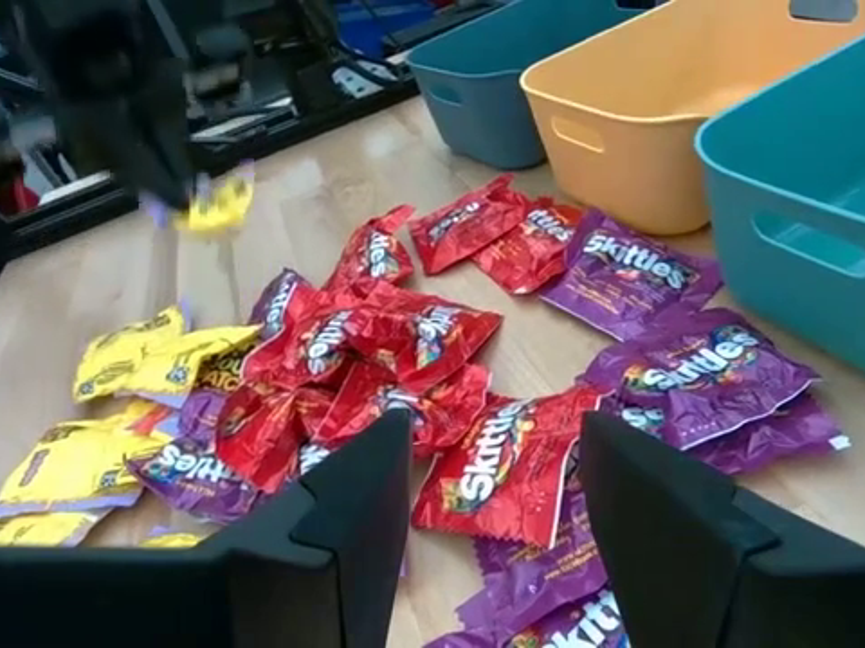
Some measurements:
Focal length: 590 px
[request] Listing them right to left as the camera sees them, which should I name first, the yellow packet near (38,530) or the red candy packet near (451,233)?
[reply] the red candy packet
[request] After a 180-degree roll of the camera about its lens axis, is the red candy packet near (451,233) pictured to the right or left of the yellow packet near (38,530)?
[reply] left
[request] After exchanging the two side halves of this picture, would the left half contain the part of the orange bin near (624,92)?
[reply] yes
[request] Suppose the image is mirrored so that its top and bottom trade places. Is the orange bin near (624,92) then on the left or right side?
[reply] right
